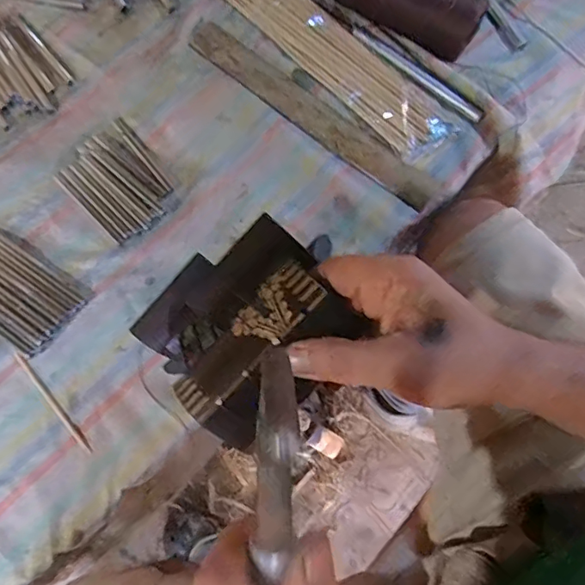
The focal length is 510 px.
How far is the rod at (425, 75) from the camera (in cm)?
53.6
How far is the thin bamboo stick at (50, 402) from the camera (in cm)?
43.0
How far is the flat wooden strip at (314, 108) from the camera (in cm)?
52.3
